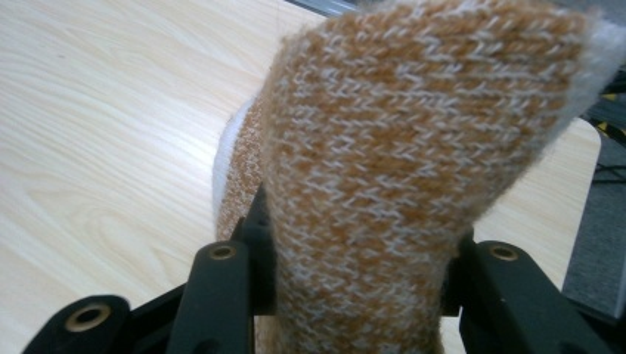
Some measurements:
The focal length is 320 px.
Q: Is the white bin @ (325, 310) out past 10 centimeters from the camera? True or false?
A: I don't see a white bin.
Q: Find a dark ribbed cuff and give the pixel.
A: I'd need a view that shows the dark ribbed cuff, and this one doesn't.
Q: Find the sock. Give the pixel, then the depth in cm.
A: (397, 161), 6.1 centimeters
